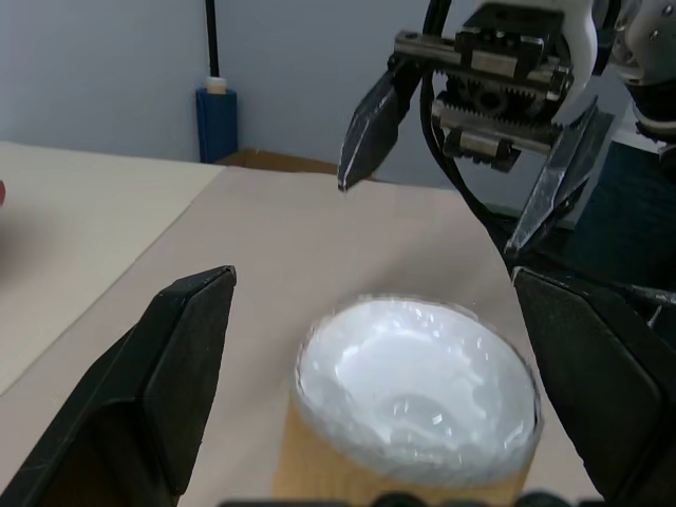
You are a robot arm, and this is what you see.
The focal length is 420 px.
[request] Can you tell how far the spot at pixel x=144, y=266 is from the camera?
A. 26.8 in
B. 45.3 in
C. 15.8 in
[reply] C
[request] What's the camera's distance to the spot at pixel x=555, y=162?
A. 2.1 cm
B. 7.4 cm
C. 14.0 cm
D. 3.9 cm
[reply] C
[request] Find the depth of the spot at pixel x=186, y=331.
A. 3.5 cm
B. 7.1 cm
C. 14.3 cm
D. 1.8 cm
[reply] B
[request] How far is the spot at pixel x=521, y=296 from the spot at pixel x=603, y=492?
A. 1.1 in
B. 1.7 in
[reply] B
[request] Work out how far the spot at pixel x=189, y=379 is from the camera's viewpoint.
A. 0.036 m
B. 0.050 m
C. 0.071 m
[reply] C
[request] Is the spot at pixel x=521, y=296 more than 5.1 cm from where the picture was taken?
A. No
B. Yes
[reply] B
